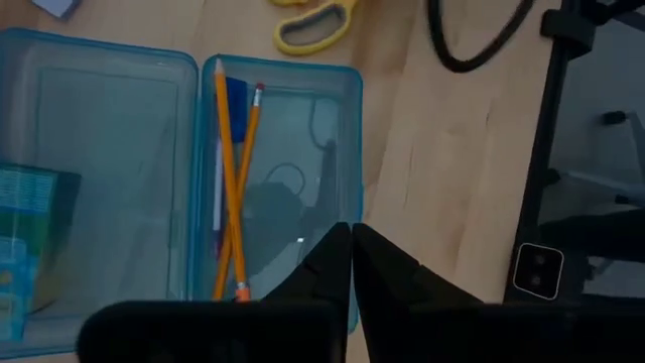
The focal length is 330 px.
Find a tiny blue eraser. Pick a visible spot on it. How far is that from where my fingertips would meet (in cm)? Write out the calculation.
Where the fingertips would meet: pixel (355, 241), depth: about 11.0 cm
Tiny blue eraser: pixel (236, 86), depth: about 26.8 cm
Ahead = object depth - fingertip depth = 26.8 - 11.0 = 15.8 cm
Right of the fingertips: about -8.3 cm
Down from the fingertips: about -10.0 cm
Straight-line distance = sqrt(ahead^2 + right^2 + down^2) = sqrt(15.8^2 + (-8.3)^2 + (-10.0)^2) = 20.5 cm
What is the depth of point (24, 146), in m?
0.243
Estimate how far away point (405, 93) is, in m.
0.300
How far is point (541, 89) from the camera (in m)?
0.328
